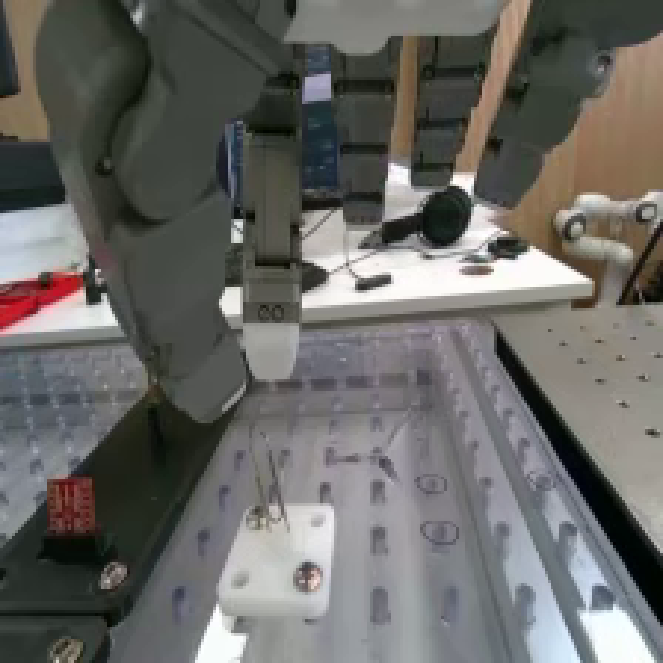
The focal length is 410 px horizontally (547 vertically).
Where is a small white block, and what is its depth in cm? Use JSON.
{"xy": [276, 569], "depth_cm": 14.9}
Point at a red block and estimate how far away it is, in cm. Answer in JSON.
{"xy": [72, 504], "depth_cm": 16.5}
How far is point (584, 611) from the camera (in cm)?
13.2
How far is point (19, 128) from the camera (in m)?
2.35
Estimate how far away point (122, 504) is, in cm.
18.8
